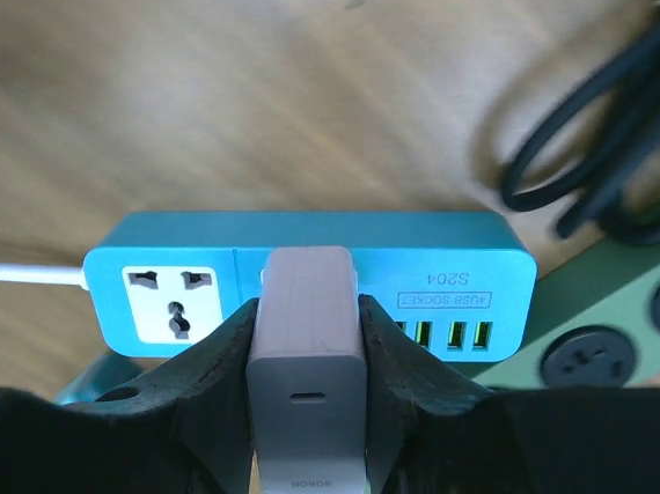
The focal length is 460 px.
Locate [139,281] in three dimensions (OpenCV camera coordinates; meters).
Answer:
(-0.066, 0.012, 0.159)

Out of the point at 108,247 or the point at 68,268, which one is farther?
the point at 68,268

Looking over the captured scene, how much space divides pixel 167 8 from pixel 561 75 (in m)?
0.132

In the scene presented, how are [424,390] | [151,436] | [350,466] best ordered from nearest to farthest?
1. [151,436]
2. [424,390]
3. [350,466]

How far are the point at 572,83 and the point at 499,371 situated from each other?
0.108 meters

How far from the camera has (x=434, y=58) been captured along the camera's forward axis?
0.498 feet

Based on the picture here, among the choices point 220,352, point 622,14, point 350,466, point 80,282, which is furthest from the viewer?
point 80,282

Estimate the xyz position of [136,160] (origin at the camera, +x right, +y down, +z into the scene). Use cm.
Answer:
(-7.2, -3.2, 16.9)

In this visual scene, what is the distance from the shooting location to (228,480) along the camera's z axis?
9.3 centimetres

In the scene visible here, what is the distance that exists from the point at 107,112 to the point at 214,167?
0.136 ft

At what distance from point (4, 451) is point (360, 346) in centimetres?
8.2

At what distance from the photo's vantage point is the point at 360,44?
0.150 m

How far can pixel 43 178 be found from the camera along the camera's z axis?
0.172 metres

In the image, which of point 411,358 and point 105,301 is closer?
point 411,358

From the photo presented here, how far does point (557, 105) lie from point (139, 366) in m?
0.208

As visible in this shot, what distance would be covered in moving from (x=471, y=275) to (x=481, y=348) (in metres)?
0.033

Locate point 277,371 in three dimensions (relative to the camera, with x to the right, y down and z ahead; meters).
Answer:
(-0.012, 0.029, 0.105)

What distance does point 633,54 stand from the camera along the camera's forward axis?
135 mm

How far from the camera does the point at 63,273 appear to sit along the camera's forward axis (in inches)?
7.01

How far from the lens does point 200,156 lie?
0.168 metres

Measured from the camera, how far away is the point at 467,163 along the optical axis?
0.168 meters

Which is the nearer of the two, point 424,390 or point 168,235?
point 424,390

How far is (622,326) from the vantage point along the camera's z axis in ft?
0.548
